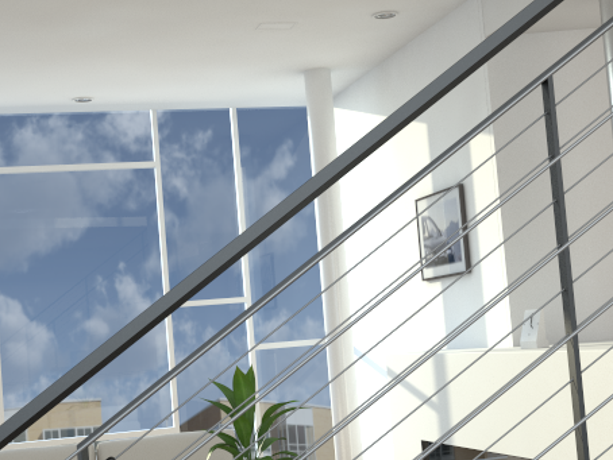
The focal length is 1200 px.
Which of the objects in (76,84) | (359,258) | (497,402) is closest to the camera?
(497,402)

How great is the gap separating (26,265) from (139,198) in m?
0.78

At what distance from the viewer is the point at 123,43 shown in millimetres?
5665

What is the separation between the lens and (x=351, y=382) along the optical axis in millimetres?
6382

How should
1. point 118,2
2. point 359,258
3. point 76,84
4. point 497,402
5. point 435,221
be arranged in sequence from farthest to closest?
1. point 359,258
2. point 76,84
3. point 435,221
4. point 118,2
5. point 497,402

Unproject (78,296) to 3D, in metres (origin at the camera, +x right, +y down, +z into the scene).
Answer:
(-1.35, 0.39, 7.09)

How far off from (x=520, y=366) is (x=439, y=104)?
179cm

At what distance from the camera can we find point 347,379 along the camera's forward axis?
251 inches

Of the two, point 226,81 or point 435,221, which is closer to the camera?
point 435,221

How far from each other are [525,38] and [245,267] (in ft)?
8.90

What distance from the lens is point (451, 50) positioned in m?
5.59

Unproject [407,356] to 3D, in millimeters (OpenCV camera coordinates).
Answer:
(462, 583, 5485)

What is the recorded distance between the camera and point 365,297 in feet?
22.9

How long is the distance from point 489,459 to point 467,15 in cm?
199

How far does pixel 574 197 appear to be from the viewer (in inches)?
204

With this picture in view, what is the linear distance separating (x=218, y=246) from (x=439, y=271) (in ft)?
6.36

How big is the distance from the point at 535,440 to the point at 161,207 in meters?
3.54

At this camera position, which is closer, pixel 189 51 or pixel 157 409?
pixel 189 51

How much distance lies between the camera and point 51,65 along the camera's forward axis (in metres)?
5.97

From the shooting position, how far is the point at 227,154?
24.4ft

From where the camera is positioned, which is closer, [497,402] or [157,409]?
[497,402]

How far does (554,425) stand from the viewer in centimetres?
413

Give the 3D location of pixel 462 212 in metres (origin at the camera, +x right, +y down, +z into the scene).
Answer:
(0.72, -0.08, 5.52)
